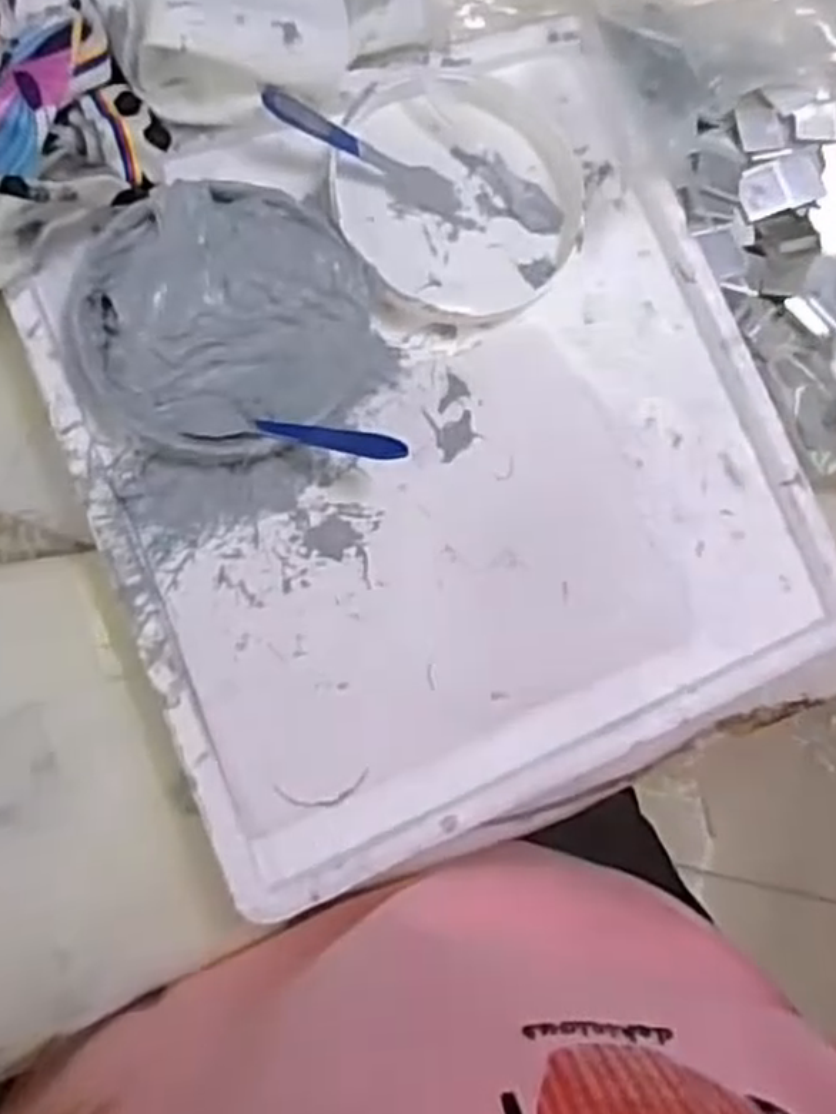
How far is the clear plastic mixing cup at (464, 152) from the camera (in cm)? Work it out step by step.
Opposite edges: (456, 71), (456, 330)
Actual size ≈ 10.0 cm
Size in pixels = 330 - 71 = 259 px
Focal length ≈ 970 px
Distance = focal length × actual size / size in pixels = 970 × 10.0 / 259 = 37.5 cm
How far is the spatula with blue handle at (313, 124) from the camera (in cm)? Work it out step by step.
Opposite edges: (262, 103), (460, 209)
Actual size ≈ 8.5 cm
Size in pixels = √((460 - 262)² + (209 - 103)²) = 225 px
Distance = focal length × actual size / size in pixels = 970 × 8.5 / 225 = 36.6 cm
